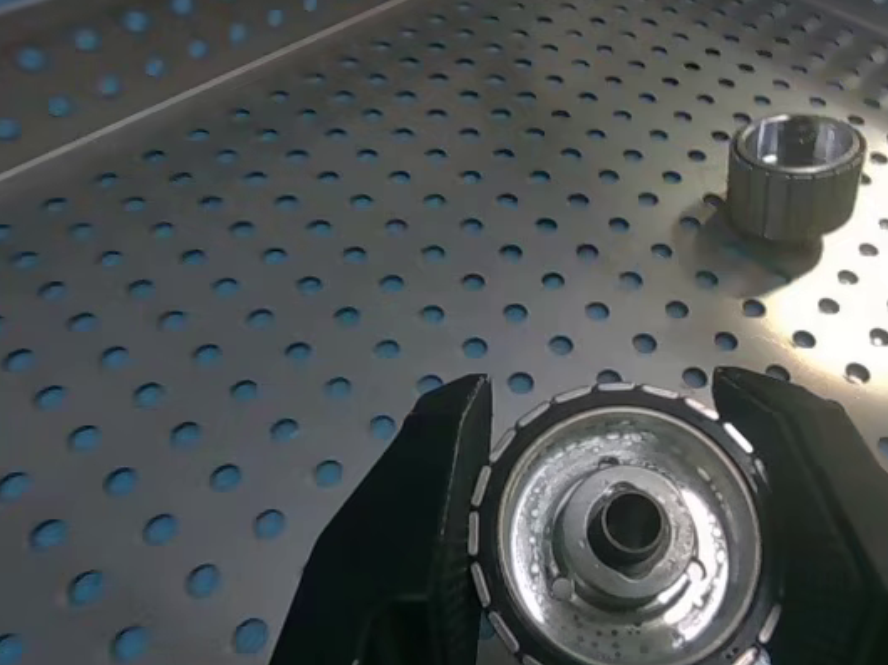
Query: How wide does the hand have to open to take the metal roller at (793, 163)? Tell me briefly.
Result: 1.3 inches
